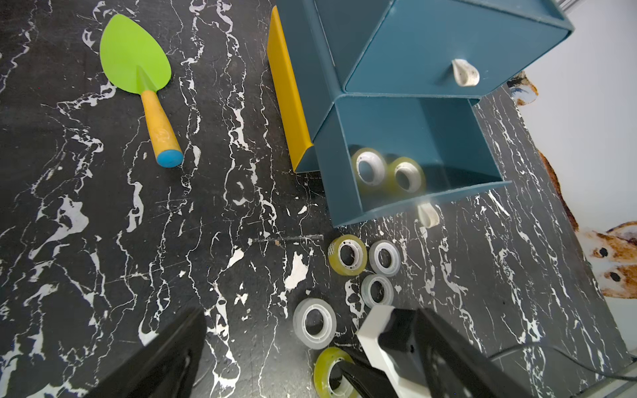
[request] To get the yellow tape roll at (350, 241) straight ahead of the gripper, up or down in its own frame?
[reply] Down.
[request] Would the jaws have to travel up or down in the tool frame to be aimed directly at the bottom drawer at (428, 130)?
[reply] Up.
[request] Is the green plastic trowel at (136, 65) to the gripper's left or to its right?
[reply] Left.
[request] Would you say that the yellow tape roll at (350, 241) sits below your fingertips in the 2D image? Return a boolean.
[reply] False.
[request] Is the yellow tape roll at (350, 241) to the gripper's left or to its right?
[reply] Right.
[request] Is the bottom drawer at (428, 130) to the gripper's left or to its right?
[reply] Right.
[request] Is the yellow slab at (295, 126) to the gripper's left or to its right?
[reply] Left.
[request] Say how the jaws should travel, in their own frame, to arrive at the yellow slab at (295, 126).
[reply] Left by 1.9 centimetres, up by 3.6 centimetres and forward by 20.9 centimetres.
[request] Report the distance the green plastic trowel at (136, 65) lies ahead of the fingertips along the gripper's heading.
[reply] ~25.9 centimetres.
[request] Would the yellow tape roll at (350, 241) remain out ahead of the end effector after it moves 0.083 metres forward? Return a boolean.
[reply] True
